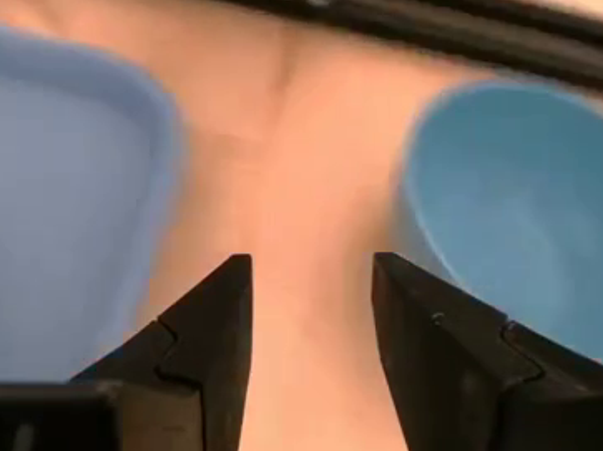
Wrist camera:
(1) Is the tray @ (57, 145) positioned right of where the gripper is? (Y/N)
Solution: N.
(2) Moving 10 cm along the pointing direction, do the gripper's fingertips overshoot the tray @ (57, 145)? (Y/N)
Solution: N.
